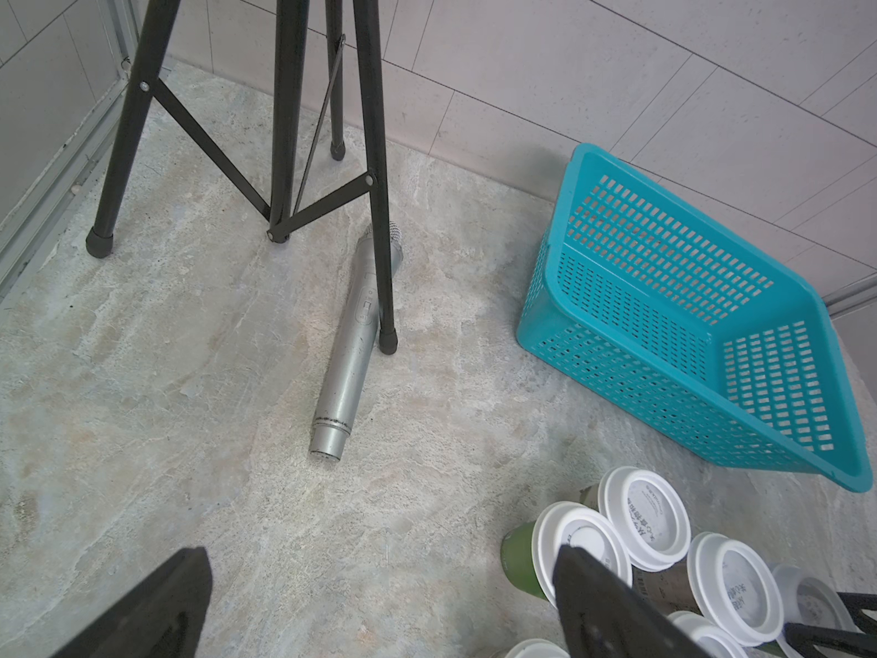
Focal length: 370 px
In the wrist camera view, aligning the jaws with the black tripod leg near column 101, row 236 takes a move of 23.3 cm to the left and 2.5 cm up.
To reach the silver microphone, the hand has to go left.
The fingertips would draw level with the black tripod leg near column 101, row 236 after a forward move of 24.9 cm.
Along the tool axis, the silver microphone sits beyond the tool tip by 23.2 cm.
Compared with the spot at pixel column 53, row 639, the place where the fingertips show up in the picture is higher.
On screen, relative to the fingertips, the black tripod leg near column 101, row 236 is higher.
